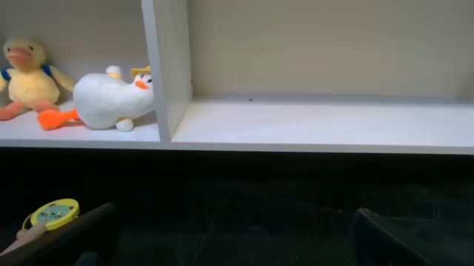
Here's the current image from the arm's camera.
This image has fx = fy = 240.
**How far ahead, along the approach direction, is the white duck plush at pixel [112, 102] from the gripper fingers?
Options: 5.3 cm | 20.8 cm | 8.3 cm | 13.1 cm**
20.8 cm

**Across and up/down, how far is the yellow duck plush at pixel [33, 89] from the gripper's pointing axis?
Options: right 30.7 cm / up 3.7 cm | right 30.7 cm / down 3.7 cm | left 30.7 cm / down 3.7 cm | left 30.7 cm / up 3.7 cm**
left 30.7 cm / down 3.7 cm

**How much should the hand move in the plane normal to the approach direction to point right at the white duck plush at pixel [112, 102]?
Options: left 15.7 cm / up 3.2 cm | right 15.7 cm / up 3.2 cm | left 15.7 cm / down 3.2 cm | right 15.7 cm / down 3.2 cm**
left 15.7 cm / down 3.2 cm

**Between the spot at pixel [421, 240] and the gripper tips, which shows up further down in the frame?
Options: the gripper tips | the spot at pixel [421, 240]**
the spot at pixel [421, 240]

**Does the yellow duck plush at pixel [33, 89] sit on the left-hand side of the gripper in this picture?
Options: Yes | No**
Yes

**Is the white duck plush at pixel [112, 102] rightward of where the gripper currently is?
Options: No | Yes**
No

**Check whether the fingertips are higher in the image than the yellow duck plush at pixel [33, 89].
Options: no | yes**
no

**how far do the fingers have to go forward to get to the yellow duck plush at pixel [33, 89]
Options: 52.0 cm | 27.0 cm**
27.0 cm

